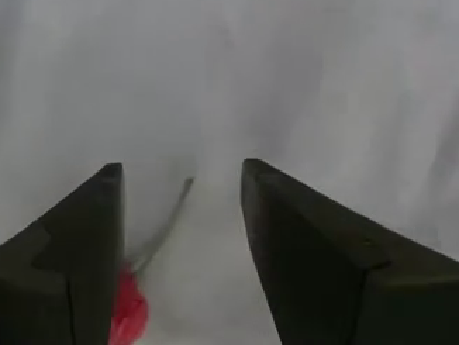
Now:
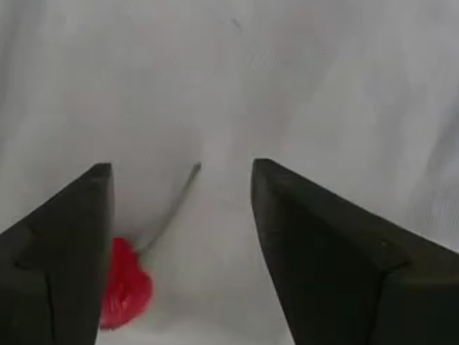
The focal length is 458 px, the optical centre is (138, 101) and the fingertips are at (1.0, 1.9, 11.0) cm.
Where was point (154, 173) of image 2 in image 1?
[148, 191]
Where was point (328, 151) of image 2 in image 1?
[324, 166]
